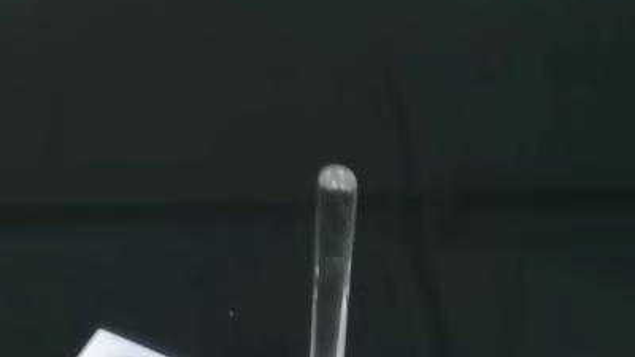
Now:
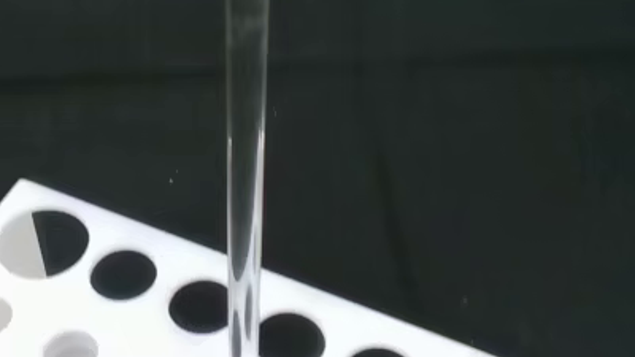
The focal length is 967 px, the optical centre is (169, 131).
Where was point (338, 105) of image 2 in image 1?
[391, 241]
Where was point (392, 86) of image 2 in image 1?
[442, 223]
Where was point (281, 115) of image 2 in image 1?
hidden
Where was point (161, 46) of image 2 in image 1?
[219, 178]
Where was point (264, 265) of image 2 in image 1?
out of view
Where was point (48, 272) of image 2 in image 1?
out of view
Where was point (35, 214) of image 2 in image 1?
out of view
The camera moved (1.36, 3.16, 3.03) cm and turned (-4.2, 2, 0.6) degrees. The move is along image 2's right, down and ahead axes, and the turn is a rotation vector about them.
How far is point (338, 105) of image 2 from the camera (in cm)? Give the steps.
In image 1: (391, 241)
Lens distortion: small
Without the rotation = (391, 241) rotated by (4.2, -2, -0.6) degrees = (355, 167)
Disparity in y = 167 - 105 = 62 px
Pixels from centre = 167 - 131 = 36 px
Depth = (focal length × move down - pixels from centre × move ahead) / disparity = (967 × 3.16 - 36 × 3.03) / 62 = (3055.72 - 109.08) / 62 = 2946.64 / 62 = 47.5 cm
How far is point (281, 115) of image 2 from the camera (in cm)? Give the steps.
In image 1: hidden, so can't triangulate
Depth by eye ≈ 48.0 cm
